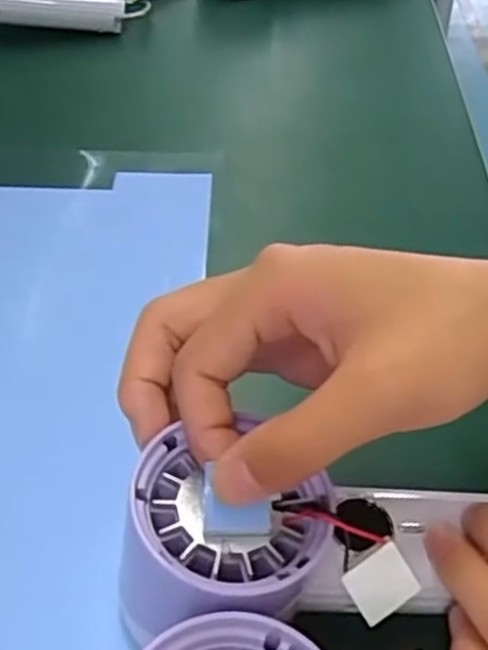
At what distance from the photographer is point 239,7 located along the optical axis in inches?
26.20

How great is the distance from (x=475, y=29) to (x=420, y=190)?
84.29 inches

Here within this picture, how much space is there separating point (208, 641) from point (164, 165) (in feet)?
1.090

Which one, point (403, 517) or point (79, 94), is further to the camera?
point (79, 94)

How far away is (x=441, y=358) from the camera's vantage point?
209 mm

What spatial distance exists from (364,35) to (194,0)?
0.159 meters

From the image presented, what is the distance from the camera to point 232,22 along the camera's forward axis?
25.73 inches

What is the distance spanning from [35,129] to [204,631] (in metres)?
0.392

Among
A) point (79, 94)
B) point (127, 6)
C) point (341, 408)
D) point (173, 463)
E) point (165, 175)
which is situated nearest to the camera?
point (341, 408)

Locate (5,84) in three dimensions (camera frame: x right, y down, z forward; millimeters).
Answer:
(-180, -182, 558)

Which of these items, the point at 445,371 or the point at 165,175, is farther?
the point at 165,175

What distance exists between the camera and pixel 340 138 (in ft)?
1.706

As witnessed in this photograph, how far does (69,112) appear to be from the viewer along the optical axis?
20.64 inches

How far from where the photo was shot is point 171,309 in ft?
0.826

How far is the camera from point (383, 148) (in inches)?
20.54

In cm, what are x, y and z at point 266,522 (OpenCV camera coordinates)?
(0.7, 5.9, 22.4)

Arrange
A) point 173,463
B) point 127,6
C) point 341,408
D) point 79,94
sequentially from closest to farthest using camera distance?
point 341,408 → point 173,463 → point 79,94 → point 127,6

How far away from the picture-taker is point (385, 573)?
0.757ft

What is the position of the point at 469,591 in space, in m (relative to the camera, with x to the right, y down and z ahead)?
(0.066, 0.078, 0.217)

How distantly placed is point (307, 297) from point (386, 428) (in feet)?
0.145

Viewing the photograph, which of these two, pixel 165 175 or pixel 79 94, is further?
pixel 79 94

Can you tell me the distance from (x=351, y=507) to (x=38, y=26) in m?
0.493

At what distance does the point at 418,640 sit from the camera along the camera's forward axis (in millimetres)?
238
